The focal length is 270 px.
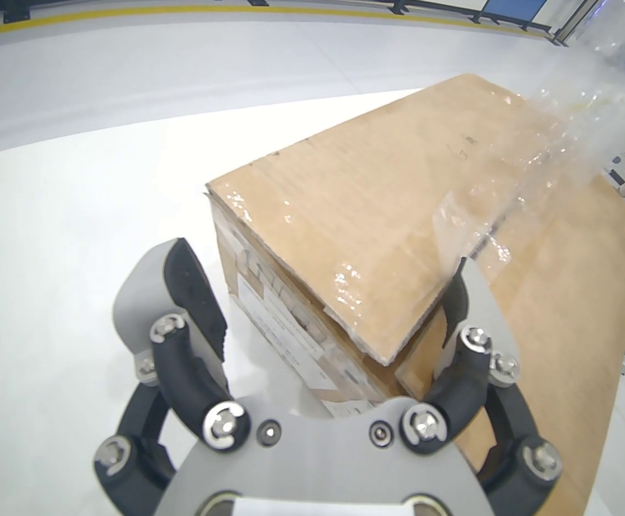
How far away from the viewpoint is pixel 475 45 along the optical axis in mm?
2555

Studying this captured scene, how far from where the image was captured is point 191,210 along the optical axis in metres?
0.306

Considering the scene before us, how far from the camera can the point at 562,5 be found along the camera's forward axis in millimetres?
3305

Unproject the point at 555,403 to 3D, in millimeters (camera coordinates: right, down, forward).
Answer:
(122, 74, 123)

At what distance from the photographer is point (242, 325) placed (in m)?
0.265

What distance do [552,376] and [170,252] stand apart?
192mm

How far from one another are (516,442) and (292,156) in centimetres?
15.3

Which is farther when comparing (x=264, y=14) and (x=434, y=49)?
(x=434, y=49)

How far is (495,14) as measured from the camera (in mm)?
3029

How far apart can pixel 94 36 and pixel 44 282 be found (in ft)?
6.203

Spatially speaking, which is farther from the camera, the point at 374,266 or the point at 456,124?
the point at 456,124

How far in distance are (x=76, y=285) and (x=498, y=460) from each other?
1.069 feet

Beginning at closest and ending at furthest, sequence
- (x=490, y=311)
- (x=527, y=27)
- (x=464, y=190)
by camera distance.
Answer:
1. (x=490, y=311)
2. (x=464, y=190)
3. (x=527, y=27)

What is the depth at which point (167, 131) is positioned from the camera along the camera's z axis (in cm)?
34.4

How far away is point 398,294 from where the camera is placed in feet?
0.375

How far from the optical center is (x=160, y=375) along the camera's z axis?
7.0 centimetres

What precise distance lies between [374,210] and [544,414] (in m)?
0.131

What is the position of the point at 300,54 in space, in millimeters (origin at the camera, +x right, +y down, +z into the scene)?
(-86, -1342, 1666)

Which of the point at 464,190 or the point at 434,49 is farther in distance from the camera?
the point at 434,49

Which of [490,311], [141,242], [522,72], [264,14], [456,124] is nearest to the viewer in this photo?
[490,311]

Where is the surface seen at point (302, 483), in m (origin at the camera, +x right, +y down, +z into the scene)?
(-0.002, 0.045, 0.053)

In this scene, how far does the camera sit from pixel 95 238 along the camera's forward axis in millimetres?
270

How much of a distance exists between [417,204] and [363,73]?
204.4 centimetres
